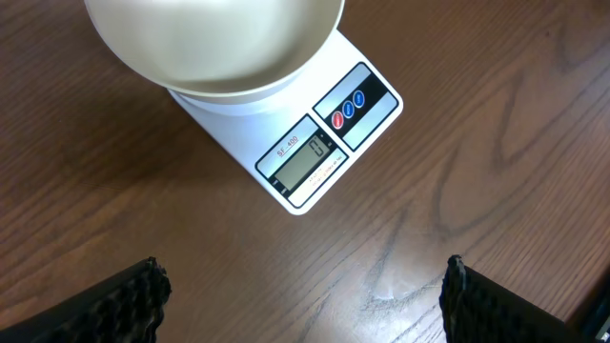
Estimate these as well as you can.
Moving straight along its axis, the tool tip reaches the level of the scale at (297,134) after 19.0 cm.
